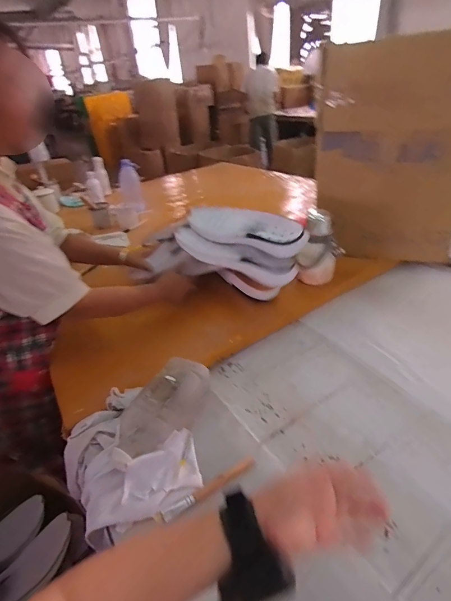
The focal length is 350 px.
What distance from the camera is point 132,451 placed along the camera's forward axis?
55.9 centimetres

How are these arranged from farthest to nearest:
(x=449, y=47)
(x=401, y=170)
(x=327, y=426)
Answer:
(x=401, y=170)
(x=449, y=47)
(x=327, y=426)

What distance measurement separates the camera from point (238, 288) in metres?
0.93

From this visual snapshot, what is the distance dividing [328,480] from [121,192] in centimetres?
173.7

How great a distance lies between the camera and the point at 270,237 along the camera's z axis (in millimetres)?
796

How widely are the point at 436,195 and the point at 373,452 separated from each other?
25.58 inches

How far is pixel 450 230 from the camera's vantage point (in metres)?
0.90

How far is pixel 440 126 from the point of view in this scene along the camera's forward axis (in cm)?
78.5

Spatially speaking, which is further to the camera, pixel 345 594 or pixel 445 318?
pixel 445 318

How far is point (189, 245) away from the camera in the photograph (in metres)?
0.85

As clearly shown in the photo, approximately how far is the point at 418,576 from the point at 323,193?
0.81 meters

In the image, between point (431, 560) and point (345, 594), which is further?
point (431, 560)

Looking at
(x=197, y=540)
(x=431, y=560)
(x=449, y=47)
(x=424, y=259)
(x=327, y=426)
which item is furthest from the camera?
(x=424, y=259)

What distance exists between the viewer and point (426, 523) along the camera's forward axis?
49.4 cm

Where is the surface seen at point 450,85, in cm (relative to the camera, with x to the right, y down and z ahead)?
(47.7, -45.7, 73.4)

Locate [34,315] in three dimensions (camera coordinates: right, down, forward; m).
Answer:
(-0.390, 0.030, 0.706)

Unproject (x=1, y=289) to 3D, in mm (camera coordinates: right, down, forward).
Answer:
(-429, -21, 663)

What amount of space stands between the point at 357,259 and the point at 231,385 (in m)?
0.54

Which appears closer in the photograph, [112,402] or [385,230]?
[112,402]

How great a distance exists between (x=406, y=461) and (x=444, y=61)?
78.7 centimetres

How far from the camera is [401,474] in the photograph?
54.9 cm

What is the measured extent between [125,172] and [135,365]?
1.26m

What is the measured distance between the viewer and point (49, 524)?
85.1cm
